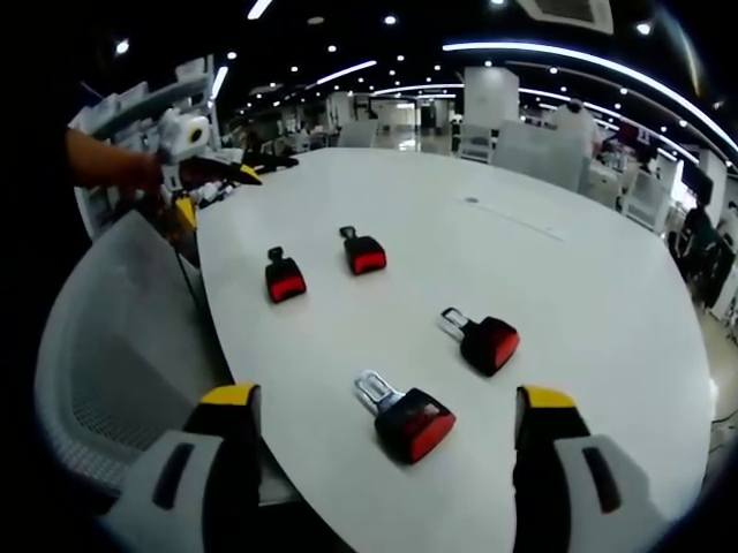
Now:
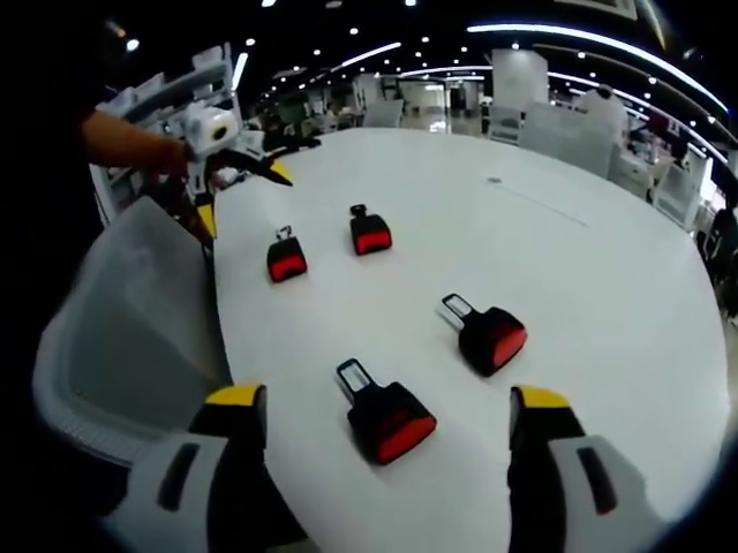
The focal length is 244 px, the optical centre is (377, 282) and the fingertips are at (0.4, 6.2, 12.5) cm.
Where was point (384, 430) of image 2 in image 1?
[412, 431]
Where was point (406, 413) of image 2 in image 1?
[429, 414]
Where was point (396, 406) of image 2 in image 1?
[418, 409]
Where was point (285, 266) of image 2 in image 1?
[285, 287]
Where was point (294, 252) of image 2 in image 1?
[293, 273]
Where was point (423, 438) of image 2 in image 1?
[444, 435]
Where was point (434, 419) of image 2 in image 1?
[453, 417]
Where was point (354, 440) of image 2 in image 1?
[381, 445]
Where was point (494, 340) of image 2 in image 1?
[494, 345]
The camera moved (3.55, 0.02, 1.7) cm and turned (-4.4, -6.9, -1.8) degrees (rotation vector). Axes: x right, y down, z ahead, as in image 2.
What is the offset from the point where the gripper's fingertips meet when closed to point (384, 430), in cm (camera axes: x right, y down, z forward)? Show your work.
Same point in image 1: (412, 431)
Lens distortion: too large to triangulate
Estimated depth ≈ 13.4 cm
Right of the camera ≈ 0.4 cm
Down from the camera ≈ 9.4 cm
From the fingertips = (right, down, depth) − fingertips = (0.4, 9.4, 13.4) − (0.4, 6.2, 12.5) = (0.0, 3.2, 0.9) cm
Between the fingers? no
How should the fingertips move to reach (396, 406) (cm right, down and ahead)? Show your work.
Same point in image 1: (418, 409)
Lens distortion: too large to triangulate
Estimated depth ≈ 14.8 cm
Right of the camera ≈ 1.3 cm
Down from the camera ≈ 8.3 cm
From the fingertips = (right, down, depth) − fingertips = (1.3, 8.3, 14.8) − (0.4, 6.2, 12.5) = (0.9, 2.1, 2.3) cm
Between the fingers? no
